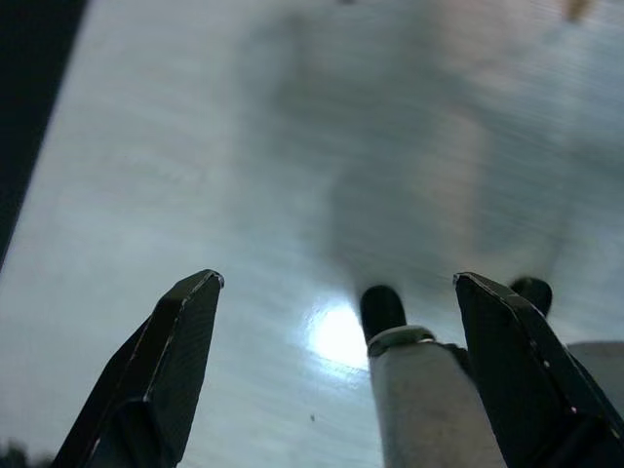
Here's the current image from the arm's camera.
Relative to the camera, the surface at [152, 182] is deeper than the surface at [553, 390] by 62.0 cm.
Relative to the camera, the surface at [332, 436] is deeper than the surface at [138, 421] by 59.2 cm.
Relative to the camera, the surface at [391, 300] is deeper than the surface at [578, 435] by 55.5 cm.
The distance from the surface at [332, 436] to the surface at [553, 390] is 66.6 cm.
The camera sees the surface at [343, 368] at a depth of 65.1 cm.
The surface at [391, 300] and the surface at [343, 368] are 13.7 cm apart.
